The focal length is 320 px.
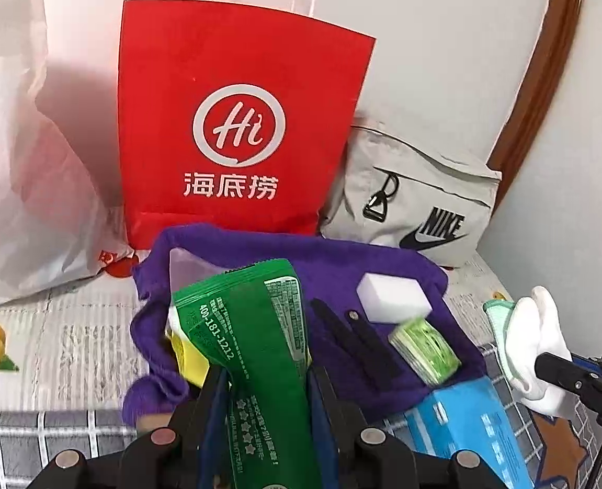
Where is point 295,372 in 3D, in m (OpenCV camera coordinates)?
(-0.001, 0.046, 0.111)

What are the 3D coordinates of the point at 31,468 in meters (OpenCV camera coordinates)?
(-0.190, 0.151, 0.122)

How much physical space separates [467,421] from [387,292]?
168 millimetres

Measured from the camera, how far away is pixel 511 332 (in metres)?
0.17

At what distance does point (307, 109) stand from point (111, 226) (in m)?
0.25

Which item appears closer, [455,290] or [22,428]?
[22,428]

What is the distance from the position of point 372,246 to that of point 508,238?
1.570 feet

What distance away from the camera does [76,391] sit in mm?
196

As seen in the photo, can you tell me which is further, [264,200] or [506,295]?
[506,295]

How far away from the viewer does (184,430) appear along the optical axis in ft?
0.24

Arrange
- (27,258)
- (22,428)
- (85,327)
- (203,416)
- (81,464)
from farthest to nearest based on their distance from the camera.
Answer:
(85,327) → (27,258) → (22,428) → (203,416) → (81,464)

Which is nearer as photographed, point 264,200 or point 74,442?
point 74,442

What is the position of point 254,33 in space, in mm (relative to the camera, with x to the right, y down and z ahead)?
(-32, -181, 229)

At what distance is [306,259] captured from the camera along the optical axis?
38.1cm

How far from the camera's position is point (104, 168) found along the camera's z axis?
0.37 m

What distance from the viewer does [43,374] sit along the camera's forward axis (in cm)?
19.2

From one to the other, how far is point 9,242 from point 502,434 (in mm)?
456

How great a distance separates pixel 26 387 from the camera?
176 mm

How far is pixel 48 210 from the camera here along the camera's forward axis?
0.20 metres

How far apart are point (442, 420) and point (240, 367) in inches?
8.21

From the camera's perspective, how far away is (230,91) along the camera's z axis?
0.26 m

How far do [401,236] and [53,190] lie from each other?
403mm

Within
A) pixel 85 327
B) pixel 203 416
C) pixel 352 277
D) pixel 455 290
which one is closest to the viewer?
pixel 203 416
